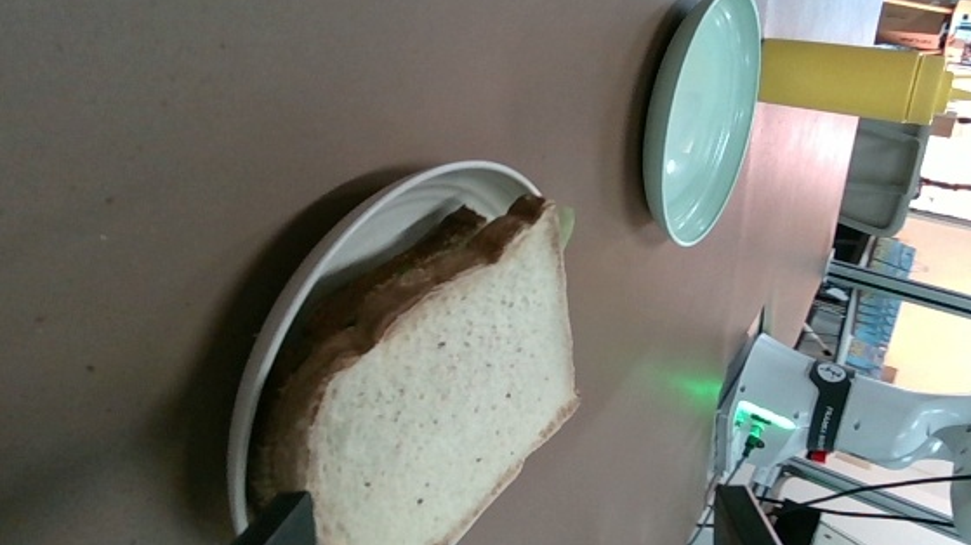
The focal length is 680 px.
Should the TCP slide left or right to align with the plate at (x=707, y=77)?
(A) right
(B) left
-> A
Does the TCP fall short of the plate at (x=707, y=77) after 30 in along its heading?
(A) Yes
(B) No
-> B
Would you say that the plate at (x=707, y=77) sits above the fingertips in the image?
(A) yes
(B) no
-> A
